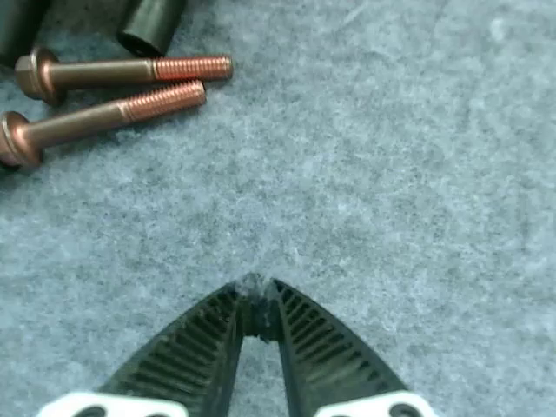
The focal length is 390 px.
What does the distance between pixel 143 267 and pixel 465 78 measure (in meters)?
0.136

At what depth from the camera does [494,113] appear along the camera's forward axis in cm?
14.3

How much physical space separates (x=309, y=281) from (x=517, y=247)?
0.239 feet

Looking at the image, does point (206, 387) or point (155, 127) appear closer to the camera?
point (206, 387)

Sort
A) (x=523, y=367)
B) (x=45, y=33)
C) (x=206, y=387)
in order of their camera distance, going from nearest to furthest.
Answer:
(x=206, y=387), (x=523, y=367), (x=45, y=33)

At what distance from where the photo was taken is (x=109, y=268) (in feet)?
0.460

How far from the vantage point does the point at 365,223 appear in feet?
0.456

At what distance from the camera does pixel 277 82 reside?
0.485 ft

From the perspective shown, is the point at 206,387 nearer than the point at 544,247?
Yes

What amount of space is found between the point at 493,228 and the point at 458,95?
5.0 cm

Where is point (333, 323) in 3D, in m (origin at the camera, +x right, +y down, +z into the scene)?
(0.012, 0.030, 0.103)

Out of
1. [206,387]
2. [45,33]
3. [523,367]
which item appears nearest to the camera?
[206,387]

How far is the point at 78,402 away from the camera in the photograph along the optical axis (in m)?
0.069

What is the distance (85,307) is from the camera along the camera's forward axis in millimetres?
138

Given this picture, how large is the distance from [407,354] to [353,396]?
0.202 feet

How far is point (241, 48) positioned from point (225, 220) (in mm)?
66

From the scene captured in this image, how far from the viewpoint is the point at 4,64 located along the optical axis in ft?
0.473

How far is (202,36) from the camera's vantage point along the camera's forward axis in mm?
152

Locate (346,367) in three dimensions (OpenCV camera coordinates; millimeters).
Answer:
(13, 35, 87)

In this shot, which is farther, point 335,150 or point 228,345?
point 335,150

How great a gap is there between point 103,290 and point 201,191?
0.160 feet

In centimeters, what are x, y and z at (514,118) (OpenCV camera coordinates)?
(8.2, -3.3, 14.2)

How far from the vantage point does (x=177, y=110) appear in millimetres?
148
